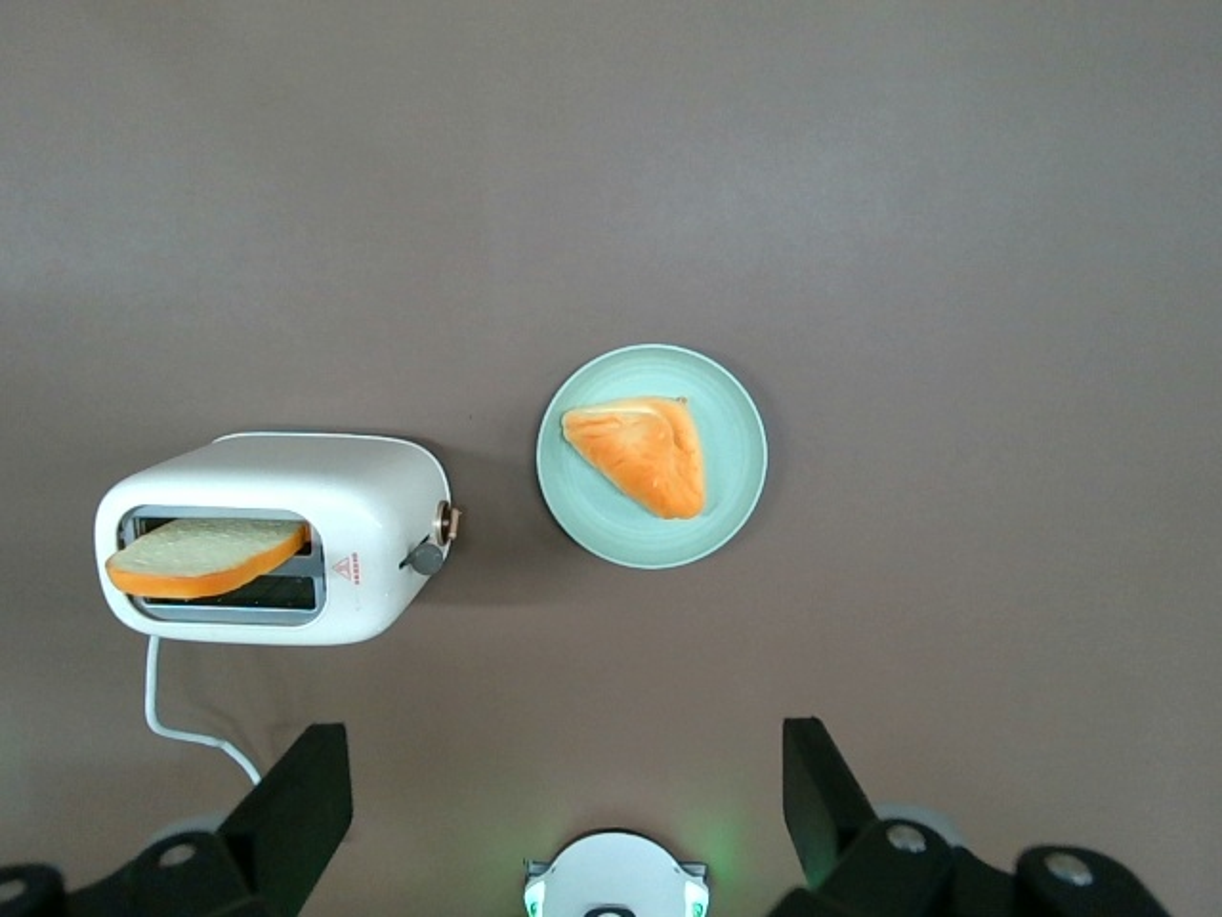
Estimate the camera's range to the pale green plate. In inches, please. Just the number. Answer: 26.1
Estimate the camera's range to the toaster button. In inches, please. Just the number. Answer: 21.3
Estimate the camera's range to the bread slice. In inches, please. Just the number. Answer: 19.2
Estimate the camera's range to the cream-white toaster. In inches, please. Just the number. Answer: 20.9
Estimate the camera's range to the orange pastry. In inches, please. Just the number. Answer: 24.2
